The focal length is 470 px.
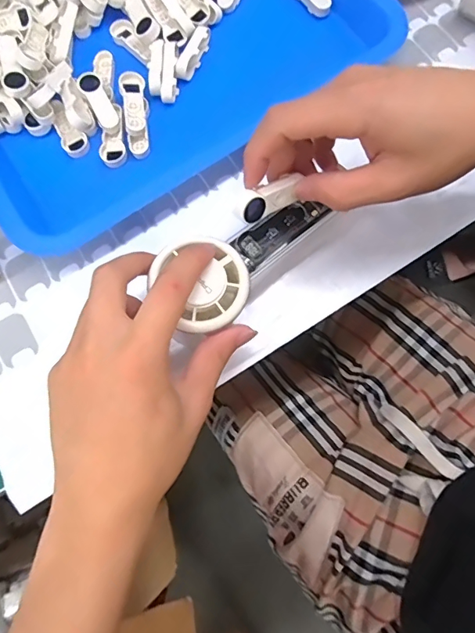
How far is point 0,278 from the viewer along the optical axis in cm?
32.3

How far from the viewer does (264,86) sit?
363mm

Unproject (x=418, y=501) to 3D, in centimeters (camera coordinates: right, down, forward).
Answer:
(16.3, 16.4, 45.5)

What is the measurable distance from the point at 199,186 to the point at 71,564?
23.9 centimetres

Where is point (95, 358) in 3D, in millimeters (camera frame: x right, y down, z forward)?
(-68, 19, 224)

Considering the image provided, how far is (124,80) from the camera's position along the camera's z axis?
1.090 feet

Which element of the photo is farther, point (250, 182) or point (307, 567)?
point (307, 567)

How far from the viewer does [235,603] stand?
0.97 metres

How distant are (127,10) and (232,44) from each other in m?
0.09

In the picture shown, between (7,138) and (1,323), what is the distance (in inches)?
5.58

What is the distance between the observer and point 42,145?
0.34 m

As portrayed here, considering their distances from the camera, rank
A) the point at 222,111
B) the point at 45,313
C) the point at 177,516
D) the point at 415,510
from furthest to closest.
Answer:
the point at 177,516 > the point at 415,510 > the point at 222,111 > the point at 45,313

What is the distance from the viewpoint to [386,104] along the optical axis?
209 millimetres

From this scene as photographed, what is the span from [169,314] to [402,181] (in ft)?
0.44

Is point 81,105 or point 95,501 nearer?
point 95,501

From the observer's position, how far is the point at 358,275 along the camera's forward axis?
33.0 centimetres

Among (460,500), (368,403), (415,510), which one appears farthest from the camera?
(368,403)

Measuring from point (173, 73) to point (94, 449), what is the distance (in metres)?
0.27

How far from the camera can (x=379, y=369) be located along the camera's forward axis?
51.0 centimetres

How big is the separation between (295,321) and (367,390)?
0.23m

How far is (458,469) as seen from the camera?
43.3 centimetres

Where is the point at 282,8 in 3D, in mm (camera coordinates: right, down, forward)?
(38, -259, 364)
